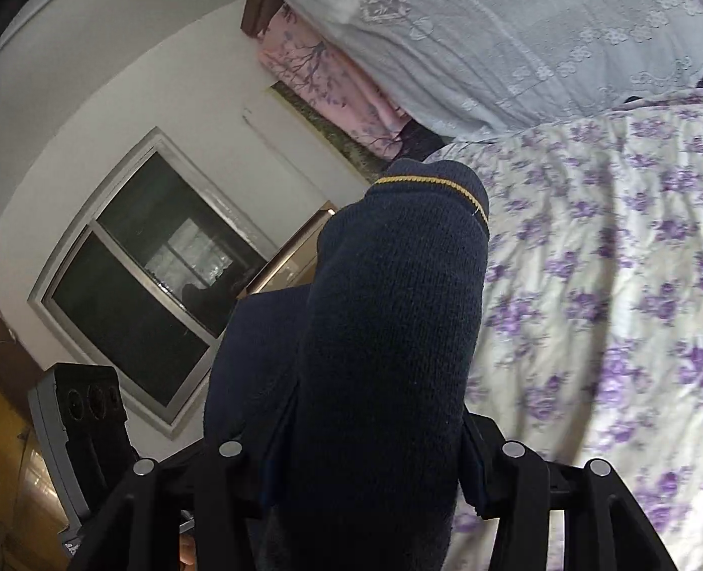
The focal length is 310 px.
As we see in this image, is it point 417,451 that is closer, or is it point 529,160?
point 417,451

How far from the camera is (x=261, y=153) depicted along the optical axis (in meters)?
1.463

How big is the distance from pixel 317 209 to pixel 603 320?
4.899ft

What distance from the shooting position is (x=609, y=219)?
0.272 metres

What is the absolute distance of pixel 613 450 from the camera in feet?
0.437

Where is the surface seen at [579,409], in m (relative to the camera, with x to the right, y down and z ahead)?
(0.180, 0.096, 0.181)

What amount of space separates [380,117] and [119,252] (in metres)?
1.473

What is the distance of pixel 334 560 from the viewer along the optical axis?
5.9 cm

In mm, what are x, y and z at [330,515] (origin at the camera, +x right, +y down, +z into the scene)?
(-7, 61, 66)

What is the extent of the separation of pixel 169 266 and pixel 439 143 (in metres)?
1.438

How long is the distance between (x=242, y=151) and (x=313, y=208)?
19.60 inches

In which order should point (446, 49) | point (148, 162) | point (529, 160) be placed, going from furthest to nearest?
point (148, 162)
point (446, 49)
point (529, 160)

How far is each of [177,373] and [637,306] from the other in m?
1.870

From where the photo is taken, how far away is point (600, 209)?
0.970ft

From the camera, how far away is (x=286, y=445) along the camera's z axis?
7.8 cm

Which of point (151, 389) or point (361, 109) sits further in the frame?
point (151, 389)

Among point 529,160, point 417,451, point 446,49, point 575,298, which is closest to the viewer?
point 417,451

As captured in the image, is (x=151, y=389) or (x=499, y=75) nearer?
(x=499, y=75)

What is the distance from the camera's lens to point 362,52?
76.1 cm

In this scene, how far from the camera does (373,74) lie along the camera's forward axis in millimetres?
836

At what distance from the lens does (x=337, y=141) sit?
1.487m

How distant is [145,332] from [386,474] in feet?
5.885

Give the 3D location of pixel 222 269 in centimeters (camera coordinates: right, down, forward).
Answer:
(-70.0, -9.7, 157.2)
